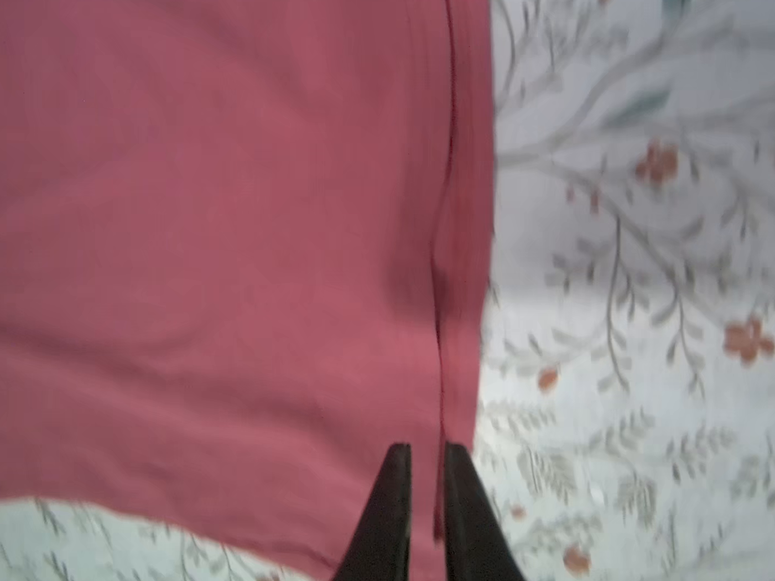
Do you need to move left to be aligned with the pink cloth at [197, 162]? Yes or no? Yes
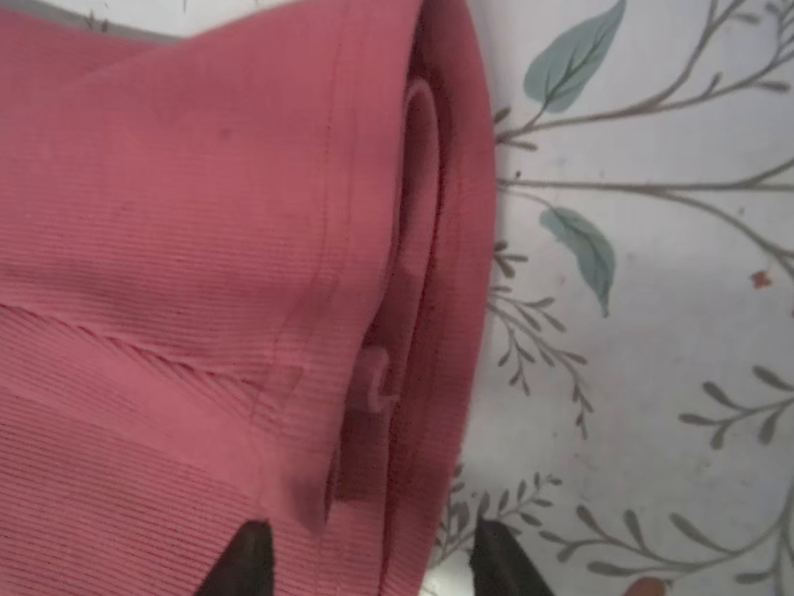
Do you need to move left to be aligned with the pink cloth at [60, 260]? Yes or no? Yes
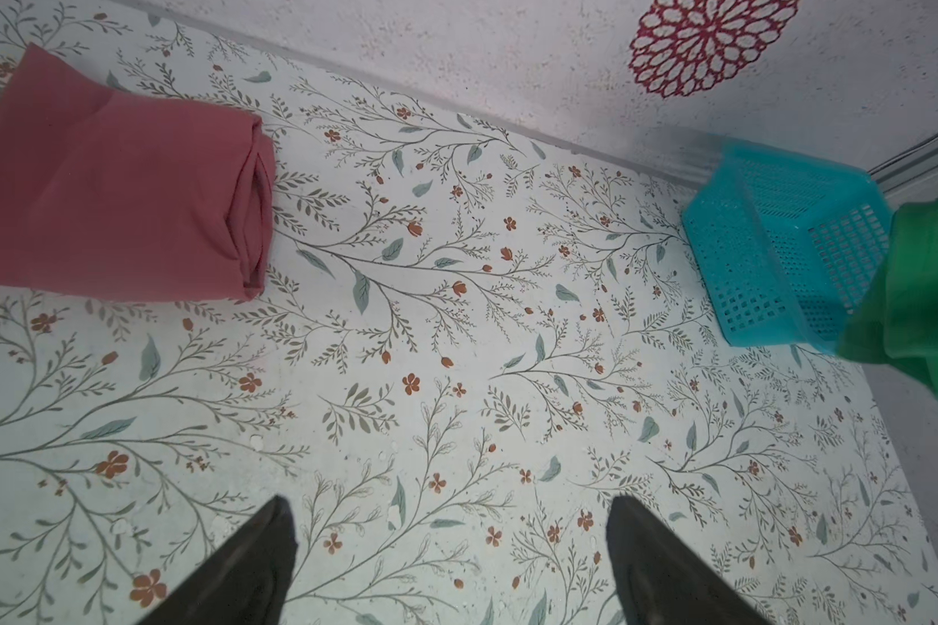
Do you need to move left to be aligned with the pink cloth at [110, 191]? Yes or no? Yes
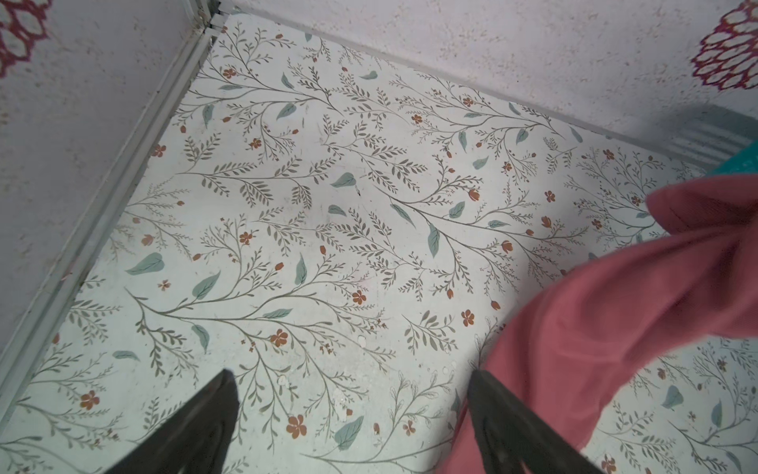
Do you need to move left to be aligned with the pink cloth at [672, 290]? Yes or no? No
